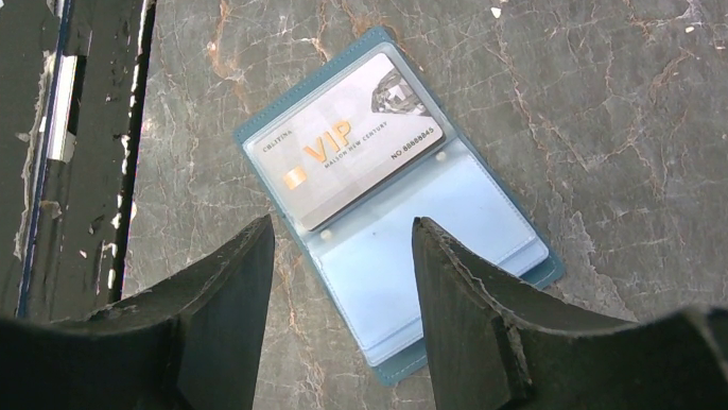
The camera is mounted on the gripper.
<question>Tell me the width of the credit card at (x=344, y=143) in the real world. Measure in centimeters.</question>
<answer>5.5</answer>
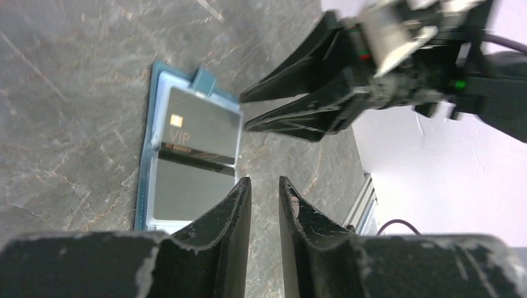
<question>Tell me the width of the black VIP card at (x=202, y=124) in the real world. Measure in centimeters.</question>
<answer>5.7</answer>
